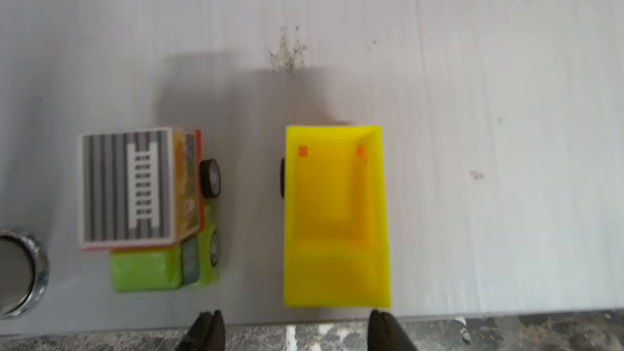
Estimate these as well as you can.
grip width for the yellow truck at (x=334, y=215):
3 cm
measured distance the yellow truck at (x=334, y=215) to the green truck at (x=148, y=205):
5 cm
